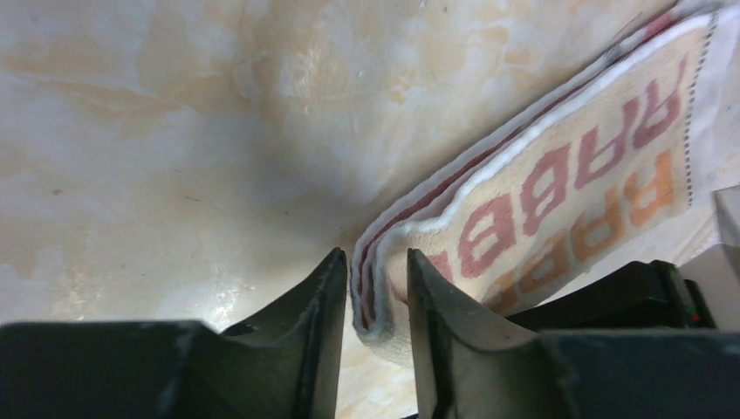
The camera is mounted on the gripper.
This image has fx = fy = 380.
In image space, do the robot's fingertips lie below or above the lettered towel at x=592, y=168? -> Below
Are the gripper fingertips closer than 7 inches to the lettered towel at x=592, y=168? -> Yes
